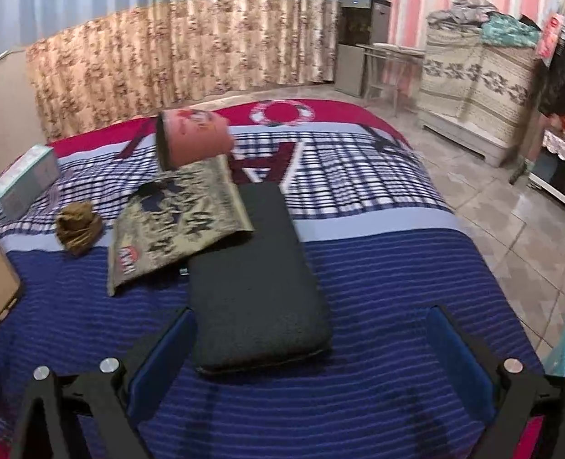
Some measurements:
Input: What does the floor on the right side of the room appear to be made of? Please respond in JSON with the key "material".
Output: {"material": "tile"}
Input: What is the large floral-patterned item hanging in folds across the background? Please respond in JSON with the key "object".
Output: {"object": "curtain"}
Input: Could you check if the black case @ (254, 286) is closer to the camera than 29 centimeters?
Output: yes
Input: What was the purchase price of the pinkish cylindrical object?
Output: Cannot be determined from the photo.
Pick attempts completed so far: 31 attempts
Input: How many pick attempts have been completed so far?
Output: 31 attempts
